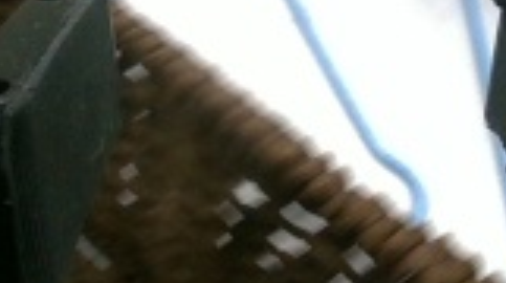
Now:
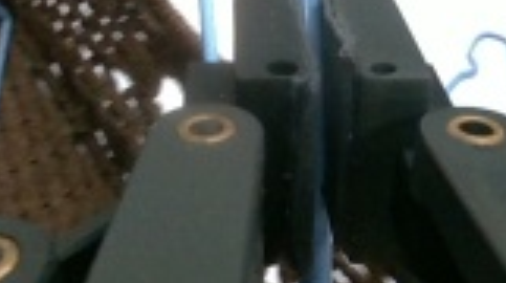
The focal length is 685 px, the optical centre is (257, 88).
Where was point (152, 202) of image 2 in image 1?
on the gripper
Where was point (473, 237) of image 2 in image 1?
on the gripper
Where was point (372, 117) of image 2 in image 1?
on the gripper
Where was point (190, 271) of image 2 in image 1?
on the gripper
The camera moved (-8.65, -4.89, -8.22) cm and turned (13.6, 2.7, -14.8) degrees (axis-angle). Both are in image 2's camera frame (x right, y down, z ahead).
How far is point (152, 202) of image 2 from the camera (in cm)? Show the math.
Match in image 1: it moves with the camera, so can't triangulate
Depth by eye ≈ 6.7 cm
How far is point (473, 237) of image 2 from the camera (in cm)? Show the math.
Match in image 1: it moves with the camera, so can't triangulate
Depth by eye ≈ 6.5 cm
